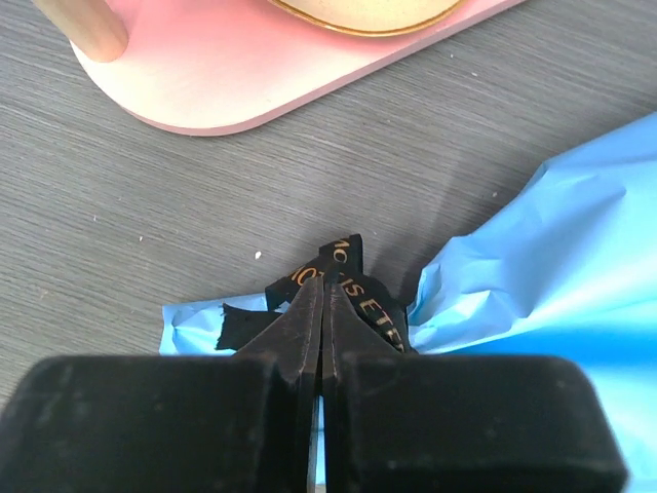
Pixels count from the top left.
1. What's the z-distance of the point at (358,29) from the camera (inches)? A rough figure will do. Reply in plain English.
The point at (358,29) has a depth from the camera of 10 in.
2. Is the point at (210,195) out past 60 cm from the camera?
no
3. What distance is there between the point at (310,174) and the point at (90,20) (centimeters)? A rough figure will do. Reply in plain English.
A straight line from the point at (310,174) to the point at (90,20) would be 15 cm long.
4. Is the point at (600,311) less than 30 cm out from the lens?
yes
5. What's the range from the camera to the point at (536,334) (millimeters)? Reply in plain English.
Measured from the camera, the point at (536,334) is 183 mm away.
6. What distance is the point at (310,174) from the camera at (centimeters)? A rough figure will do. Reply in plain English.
Looking through the camera, the point at (310,174) is about 28 cm away.
